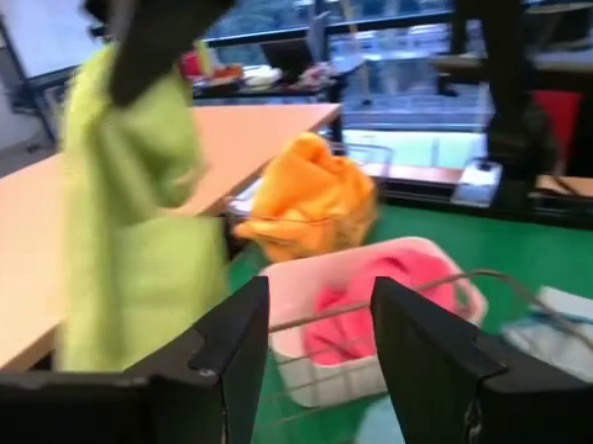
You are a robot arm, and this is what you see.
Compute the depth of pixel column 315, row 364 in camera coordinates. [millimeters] Roughly 337 mm
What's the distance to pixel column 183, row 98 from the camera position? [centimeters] Roughly 18.5 cm
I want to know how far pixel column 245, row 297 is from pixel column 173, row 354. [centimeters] Roughly 2.8 cm
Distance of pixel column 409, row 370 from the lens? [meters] Roughly 0.083 m
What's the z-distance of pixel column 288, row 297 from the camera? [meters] Roughly 0.449 m
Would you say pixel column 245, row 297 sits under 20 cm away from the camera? Yes
